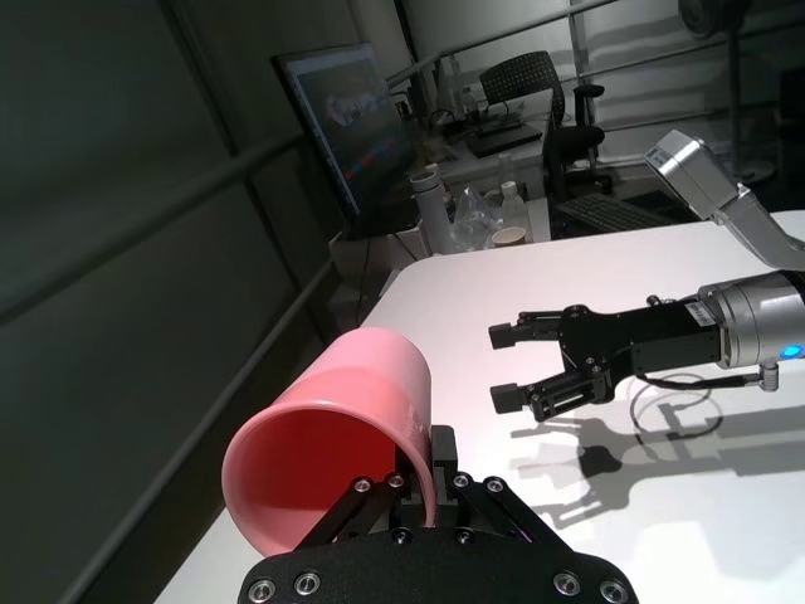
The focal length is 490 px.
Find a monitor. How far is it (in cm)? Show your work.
Position in the image: (336, 88)
Opposite edges: (320, 50), (386, 192)
Span in pixels = √((386 − 320)² + (192 − 50)²) = 157 px
Actual span ≈ 36.2 cm
Depth = focal length × actual span ÷ span in pixels = 490 × 36.2 ÷ 157 = 113.0 cm
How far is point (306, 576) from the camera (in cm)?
10.1
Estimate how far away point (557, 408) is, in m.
0.317
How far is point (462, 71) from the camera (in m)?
3.164
